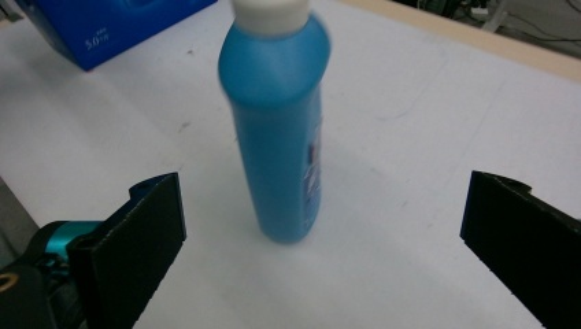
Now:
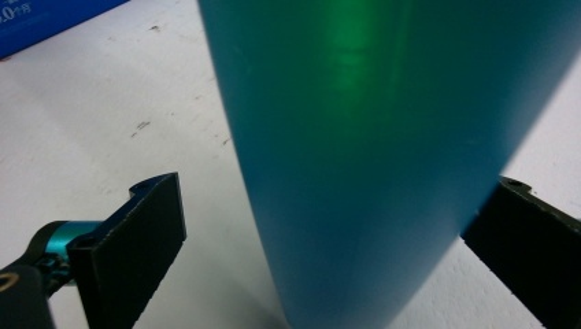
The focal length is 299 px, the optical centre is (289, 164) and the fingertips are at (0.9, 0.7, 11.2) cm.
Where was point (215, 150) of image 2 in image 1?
[229, 145]
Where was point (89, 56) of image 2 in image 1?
[146, 72]
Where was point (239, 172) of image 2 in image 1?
[242, 165]
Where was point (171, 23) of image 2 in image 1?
[202, 49]
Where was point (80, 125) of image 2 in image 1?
[145, 122]
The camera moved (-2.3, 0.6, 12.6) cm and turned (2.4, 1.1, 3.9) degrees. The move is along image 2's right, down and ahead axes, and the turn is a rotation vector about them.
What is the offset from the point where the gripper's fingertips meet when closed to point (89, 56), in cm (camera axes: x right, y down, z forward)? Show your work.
In image 1: (146, 72)
Lens distortion: small
Corrected for the turn = (146, 72) rotated by (-2.4, -1.1, -3.9) degrees = (135, 95)
Parallax in x = 135 - 89 = 46 px
Pixels from centre = 135 - 289 = -154 px
Depth = (focal length * move right - pixels from centre * move ahead) / parallax = (299 * (-2.3) - (-154) * 12.6) / 46 = (-687.7 - (-1940.4)) / 46 = 1252.7 / 46 = 27.2 cm
Right of the camera ~ -18.4 cm
Down from the camera ~ -9.9 cm
Offset = (right, down, depth) - fingertips = (-18.4, -9.9, 27.2) - (0.9, 0.7, 11.2) = (-19.3, -10.6, 16.0) cm
Between the fingers? no
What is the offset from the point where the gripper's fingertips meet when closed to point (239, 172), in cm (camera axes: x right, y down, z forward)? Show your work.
In image 1: (242, 165)
Lens distortion: small
Corrected for the turn = (242, 165) rotated by (-2.4, -1.1, -3.9) degrees = (237, 181)
Parallax in y = 181 - 172 = 9 px, too small to triangulate
Depth ~ 17.8 cm
Right of the camera = (x - centre x) * depth / focal length = (239 - 289) * 17.8 / 299 = -3.0 cm
Down from the camera = (y - centre y) * depth / focal length = (172 - 164) * 17.8 / 299 = 0.5 cm
Offset = (right, down, depth) - fingertips = (-3.0, 0.5, 17.8) - (0.9, 0.7, 11.2) = (-3.9, -0.2, 6.6) cm
Between the fingers? no
